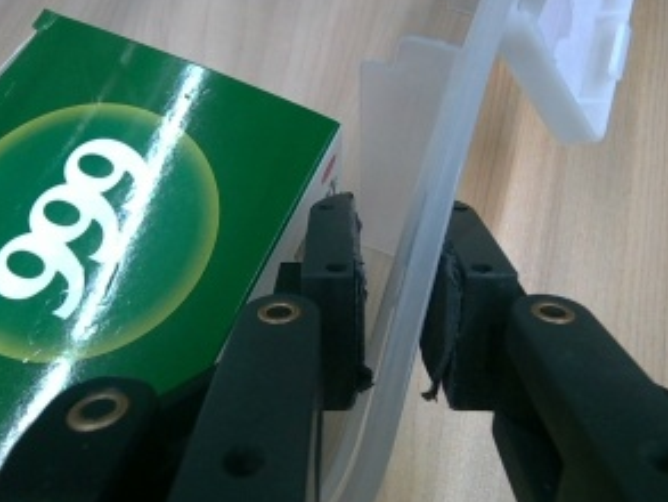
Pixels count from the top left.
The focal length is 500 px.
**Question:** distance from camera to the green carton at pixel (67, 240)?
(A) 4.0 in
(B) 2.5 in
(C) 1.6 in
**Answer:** A

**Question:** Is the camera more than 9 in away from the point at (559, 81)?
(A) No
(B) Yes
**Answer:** A

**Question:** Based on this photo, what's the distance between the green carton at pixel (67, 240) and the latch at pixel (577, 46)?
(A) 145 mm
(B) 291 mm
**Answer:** A

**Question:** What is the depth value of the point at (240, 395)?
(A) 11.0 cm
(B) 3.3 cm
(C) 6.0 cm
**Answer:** C

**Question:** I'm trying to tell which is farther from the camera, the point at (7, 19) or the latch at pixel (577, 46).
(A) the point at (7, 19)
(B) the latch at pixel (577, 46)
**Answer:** A

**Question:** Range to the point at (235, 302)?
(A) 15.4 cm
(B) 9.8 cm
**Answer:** B

